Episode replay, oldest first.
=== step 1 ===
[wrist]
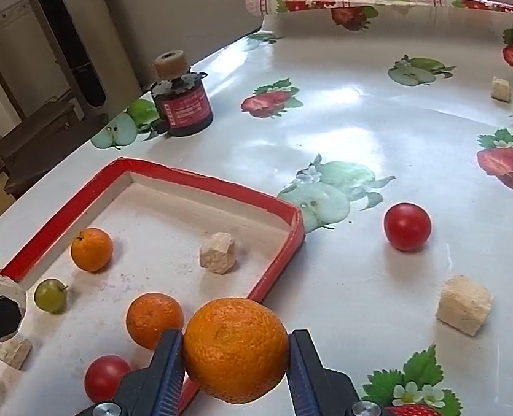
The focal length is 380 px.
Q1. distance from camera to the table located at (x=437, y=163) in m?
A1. 0.302 meters

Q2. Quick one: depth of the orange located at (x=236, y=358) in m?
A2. 0.107 meters

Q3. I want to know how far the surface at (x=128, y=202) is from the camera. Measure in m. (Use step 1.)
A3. 0.344 meters

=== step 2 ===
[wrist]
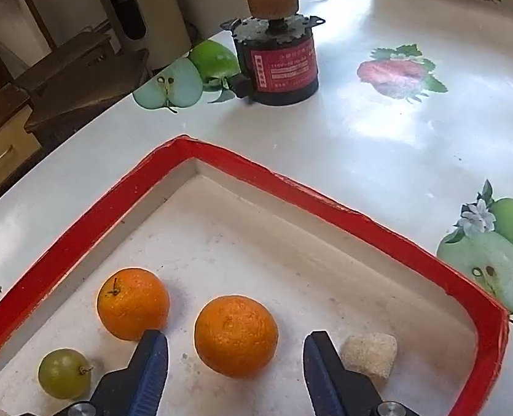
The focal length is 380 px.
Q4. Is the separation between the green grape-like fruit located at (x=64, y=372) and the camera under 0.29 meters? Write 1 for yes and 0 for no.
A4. 1

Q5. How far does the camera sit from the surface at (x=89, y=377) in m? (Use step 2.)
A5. 0.157 meters

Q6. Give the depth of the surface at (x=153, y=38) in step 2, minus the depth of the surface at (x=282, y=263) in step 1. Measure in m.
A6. 1.504 meters

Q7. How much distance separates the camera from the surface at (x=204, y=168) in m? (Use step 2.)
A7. 0.231 meters

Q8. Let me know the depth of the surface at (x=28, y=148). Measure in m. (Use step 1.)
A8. 1.296 meters

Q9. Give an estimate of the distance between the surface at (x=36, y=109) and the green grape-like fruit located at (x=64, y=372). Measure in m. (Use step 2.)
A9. 1.149 meters

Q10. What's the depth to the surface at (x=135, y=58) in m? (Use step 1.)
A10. 2.060 meters

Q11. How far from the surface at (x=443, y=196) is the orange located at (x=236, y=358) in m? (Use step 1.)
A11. 0.234 meters

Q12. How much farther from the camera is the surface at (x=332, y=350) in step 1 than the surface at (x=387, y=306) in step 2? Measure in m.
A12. 0.043 meters

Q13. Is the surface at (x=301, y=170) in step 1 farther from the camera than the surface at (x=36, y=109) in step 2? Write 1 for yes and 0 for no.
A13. 0

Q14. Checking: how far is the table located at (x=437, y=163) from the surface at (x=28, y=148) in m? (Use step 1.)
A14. 1.464 meters

